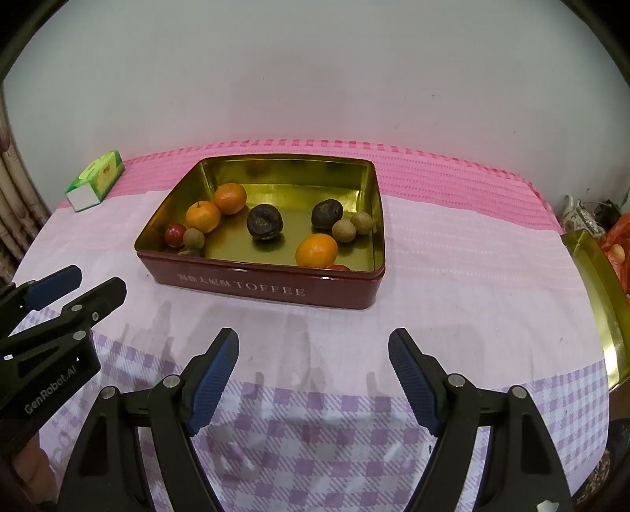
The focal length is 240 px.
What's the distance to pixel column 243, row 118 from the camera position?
383 millimeters.

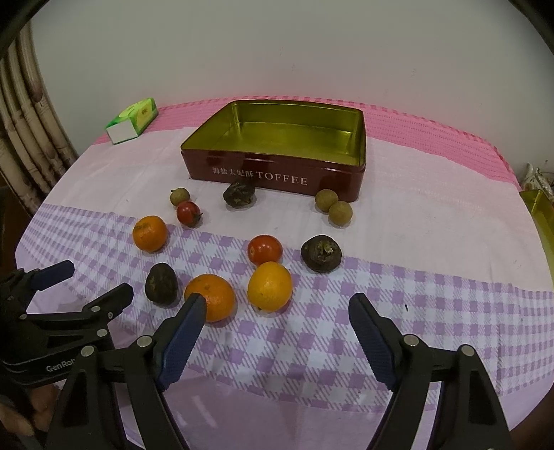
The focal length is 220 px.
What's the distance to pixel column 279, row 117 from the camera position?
366 millimeters.

